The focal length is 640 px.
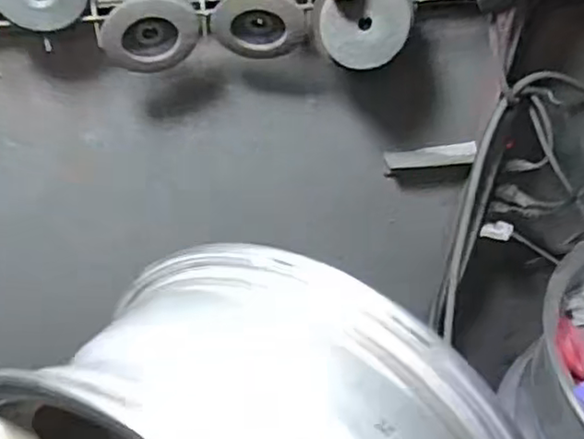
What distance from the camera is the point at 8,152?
770 mm

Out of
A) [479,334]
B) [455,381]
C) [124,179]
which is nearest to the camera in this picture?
[455,381]

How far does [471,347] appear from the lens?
1206mm

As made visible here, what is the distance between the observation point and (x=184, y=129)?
2.592ft

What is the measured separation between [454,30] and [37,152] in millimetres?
507

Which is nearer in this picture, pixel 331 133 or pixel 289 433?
pixel 289 433

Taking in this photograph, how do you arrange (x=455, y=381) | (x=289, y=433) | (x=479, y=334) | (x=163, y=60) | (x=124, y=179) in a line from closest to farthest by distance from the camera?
(x=289, y=433), (x=455, y=381), (x=163, y=60), (x=124, y=179), (x=479, y=334)

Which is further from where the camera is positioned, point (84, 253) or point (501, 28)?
point (84, 253)

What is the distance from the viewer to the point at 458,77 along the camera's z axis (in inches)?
30.76

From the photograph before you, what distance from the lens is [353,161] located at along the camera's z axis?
0.86m

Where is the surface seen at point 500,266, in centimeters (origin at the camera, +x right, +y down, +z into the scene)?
(37.7, 8.7, 118.7)

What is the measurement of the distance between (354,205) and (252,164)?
15.6 centimetres

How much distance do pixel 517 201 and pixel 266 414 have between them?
2.061 feet

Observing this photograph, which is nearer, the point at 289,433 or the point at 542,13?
the point at 289,433

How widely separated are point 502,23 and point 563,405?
424 mm

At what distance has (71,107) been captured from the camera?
0.75 m

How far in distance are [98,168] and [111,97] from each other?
0.10 m

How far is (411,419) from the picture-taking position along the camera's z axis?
0.39 meters

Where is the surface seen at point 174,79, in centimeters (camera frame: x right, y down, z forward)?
(-13.5, -15.9, 73.8)

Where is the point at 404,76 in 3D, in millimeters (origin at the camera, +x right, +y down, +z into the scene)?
(132, -168, 785)

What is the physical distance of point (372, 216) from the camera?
90.0 centimetres

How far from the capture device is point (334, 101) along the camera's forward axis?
0.80 m

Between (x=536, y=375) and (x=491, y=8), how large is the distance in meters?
0.44
